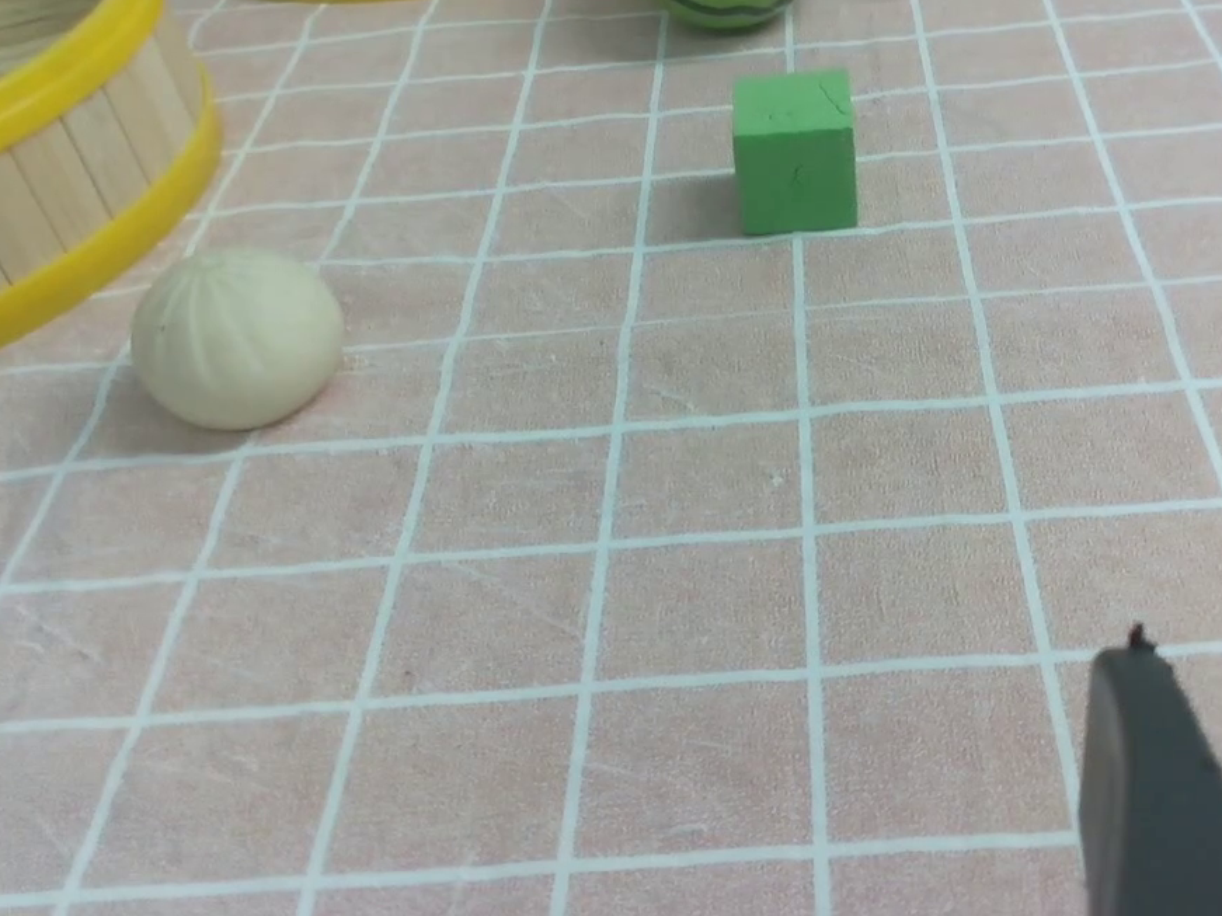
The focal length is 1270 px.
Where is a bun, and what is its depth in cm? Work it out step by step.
Position in the image: (237, 340)
Edges: (232, 431), (243, 248)
Apparent span = √((243 − 232)² + (431 − 248)²) = 183 px
Actual span ≈ 4.8 cm
Distance = focal length × actual span ÷ apparent span = 1270 × 4.8 ÷ 183 = 33.3 cm
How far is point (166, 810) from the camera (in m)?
0.258
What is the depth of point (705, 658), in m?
0.272
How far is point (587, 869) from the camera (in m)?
0.240
